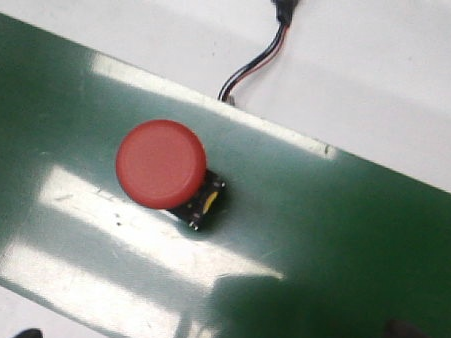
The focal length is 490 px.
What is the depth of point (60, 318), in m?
0.34
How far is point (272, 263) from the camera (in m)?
0.26
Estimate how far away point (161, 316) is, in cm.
26.6
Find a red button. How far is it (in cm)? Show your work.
Location: (161, 164)
Endpoints: (116, 164), (205, 164)
Apparent span = 205 − 116 = 89 px
Actual span ≈ 3.4 cm
Distance = focal length × actual span / apparent span = 490 × 3.4 / 89 = 18.7 cm
